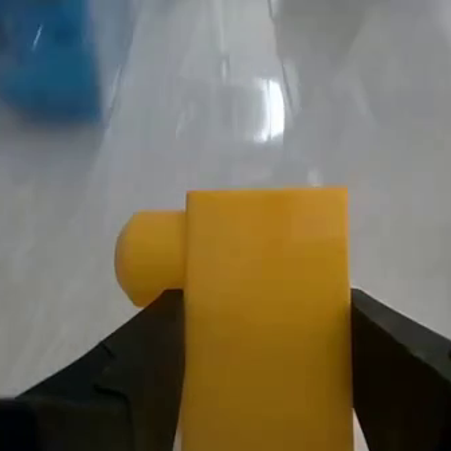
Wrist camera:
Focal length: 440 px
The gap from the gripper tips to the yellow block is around 1.3 cm.
